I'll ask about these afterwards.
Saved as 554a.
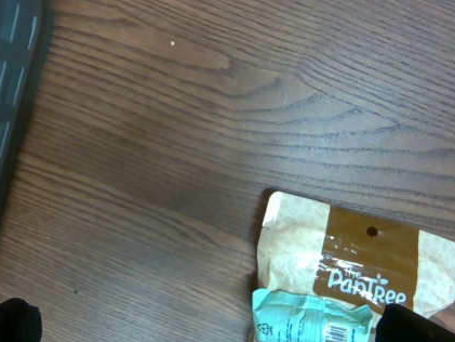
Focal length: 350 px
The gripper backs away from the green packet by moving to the left.
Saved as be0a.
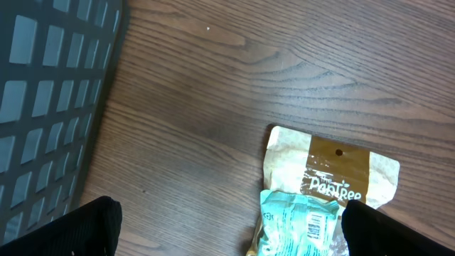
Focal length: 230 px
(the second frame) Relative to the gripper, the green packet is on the right.
